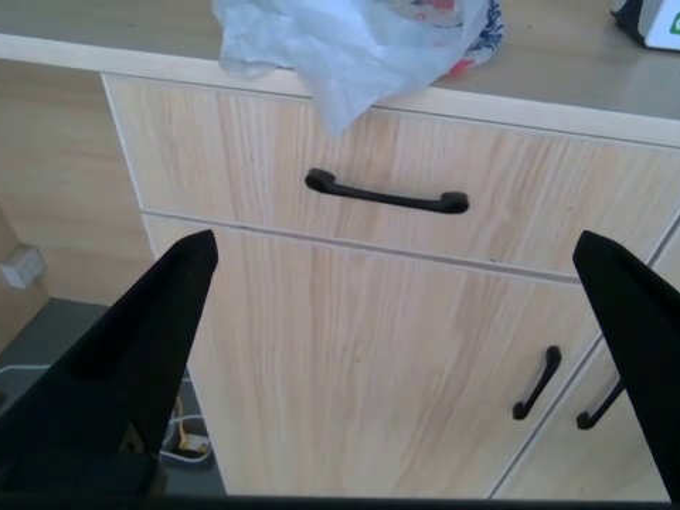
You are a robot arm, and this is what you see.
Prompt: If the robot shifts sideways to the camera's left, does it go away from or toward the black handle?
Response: away from

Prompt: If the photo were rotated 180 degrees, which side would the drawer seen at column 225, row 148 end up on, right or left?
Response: right

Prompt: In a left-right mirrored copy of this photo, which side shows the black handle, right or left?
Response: left

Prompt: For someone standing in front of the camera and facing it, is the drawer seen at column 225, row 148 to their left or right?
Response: right

